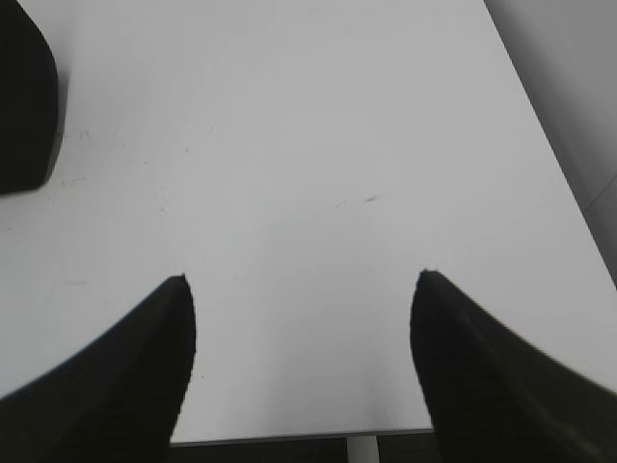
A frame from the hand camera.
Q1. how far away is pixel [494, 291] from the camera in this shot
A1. 34.8 cm

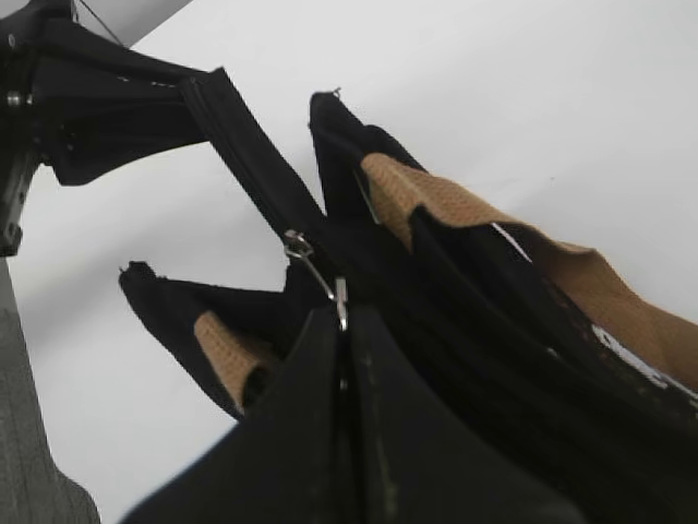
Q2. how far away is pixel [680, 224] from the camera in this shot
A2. 30.0 cm

